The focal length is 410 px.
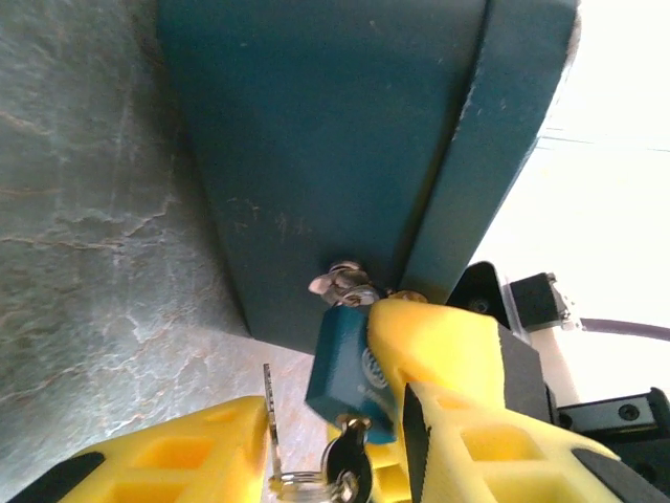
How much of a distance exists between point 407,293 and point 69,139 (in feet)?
0.308

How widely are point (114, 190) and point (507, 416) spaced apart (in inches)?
3.80

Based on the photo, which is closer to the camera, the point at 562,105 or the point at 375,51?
the point at 375,51

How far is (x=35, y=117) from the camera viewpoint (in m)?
0.075

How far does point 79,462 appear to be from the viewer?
61 mm

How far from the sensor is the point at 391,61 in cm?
7.3

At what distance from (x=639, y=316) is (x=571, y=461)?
2.388 ft

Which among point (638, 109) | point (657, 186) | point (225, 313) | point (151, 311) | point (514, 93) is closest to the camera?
point (514, 93)

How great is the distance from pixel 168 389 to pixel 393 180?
101 millimetres

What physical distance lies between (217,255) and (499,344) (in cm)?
10.1

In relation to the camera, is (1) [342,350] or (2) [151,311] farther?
(2) [151,311]

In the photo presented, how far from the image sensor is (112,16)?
87 millimetres

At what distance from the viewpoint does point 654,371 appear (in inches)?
23.85

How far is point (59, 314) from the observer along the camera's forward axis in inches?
3.45

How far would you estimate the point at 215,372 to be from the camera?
170mm

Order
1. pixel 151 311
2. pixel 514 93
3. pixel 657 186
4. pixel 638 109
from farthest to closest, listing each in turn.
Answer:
pixel 657 186 → pixel 638 109 → pixel 151 311 → pixel 514 93

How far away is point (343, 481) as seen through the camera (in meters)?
0.087

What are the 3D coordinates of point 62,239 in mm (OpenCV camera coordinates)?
(-56, -3, 85)

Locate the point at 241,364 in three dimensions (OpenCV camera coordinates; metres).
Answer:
(-0.042, 0.053, 0.197)

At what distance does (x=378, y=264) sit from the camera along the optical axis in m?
0.122

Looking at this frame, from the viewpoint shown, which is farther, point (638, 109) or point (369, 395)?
point (638, 109)

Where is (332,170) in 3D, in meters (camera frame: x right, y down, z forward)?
(0.001, -0.020, 0.099)

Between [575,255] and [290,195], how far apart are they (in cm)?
70.0
